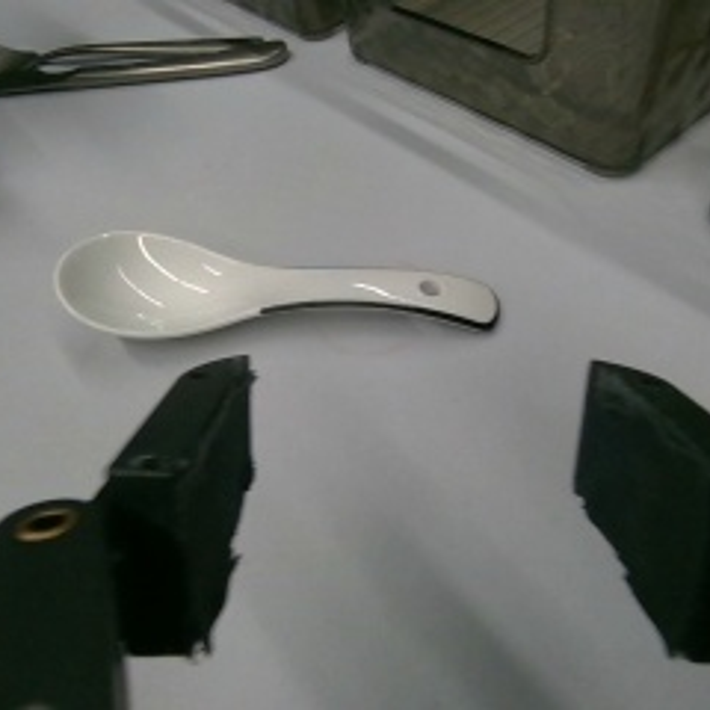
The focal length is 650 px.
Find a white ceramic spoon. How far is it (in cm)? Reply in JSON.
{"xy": [229, 291], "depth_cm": 20.7}
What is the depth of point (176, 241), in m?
0.214
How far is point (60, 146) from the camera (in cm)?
29.1
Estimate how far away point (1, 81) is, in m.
0.334
